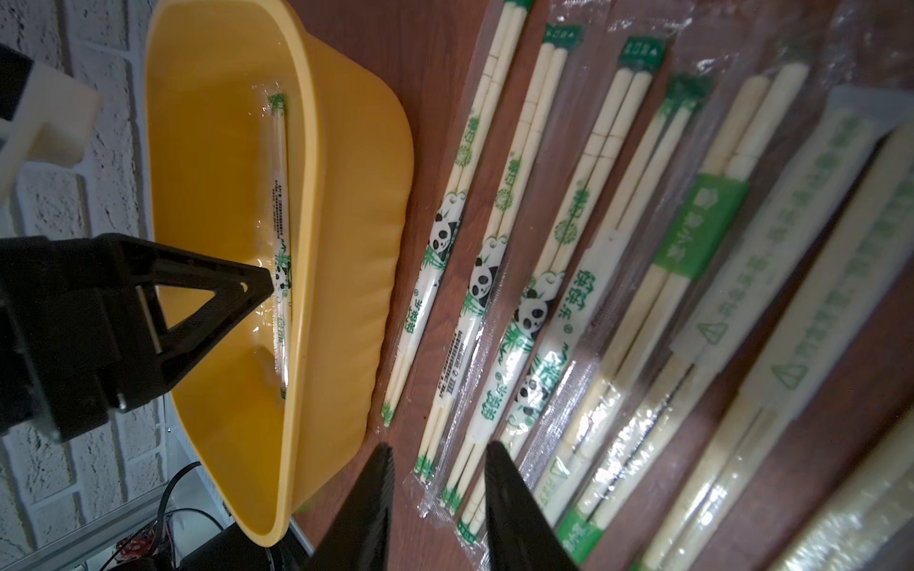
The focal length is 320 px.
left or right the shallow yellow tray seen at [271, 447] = left
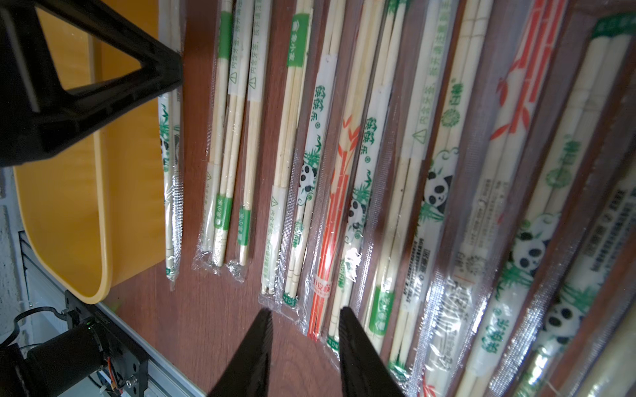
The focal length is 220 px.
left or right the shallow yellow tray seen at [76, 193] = left
